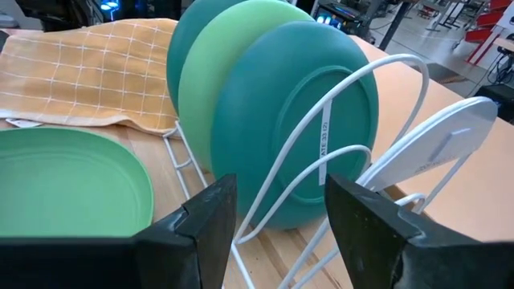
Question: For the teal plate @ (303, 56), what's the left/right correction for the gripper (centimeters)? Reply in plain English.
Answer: For the teal plate @ (303, 56): 3 cm to the right.

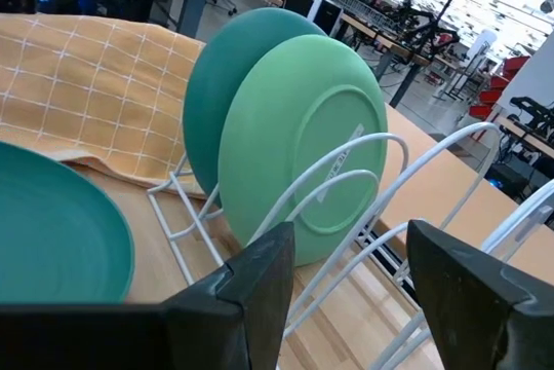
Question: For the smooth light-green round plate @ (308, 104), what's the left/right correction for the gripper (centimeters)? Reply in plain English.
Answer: For the smooth light-green round plate @ (308, 104): 2 cm to the left.

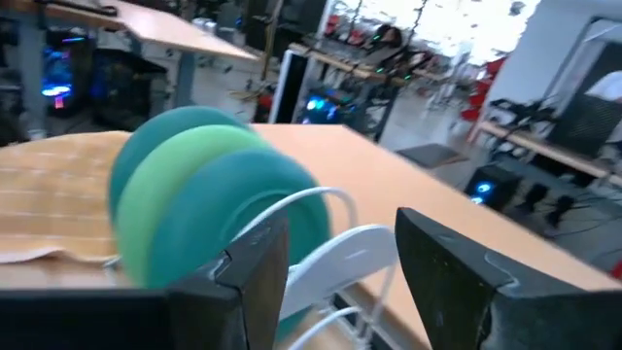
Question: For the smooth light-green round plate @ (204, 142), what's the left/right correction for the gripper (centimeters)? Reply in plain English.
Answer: For the smooth light-green round plate @ (204, 142): 13 cm to the left.

